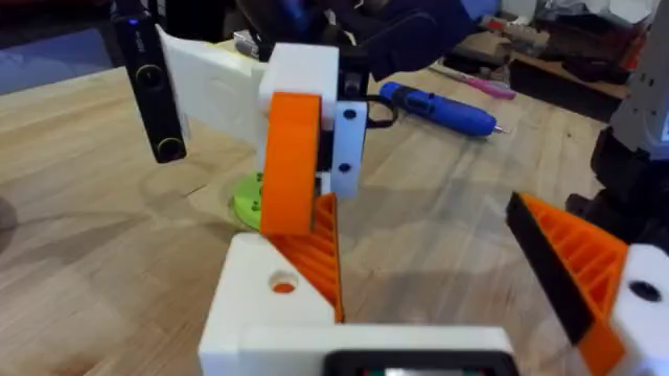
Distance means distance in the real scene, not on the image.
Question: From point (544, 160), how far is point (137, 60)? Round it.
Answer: 24 inches

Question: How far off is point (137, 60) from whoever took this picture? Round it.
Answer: 11 inches

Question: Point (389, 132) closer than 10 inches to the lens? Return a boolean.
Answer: False

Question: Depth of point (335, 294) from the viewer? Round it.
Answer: 4 inches

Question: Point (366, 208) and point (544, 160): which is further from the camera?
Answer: Point (544, 160)

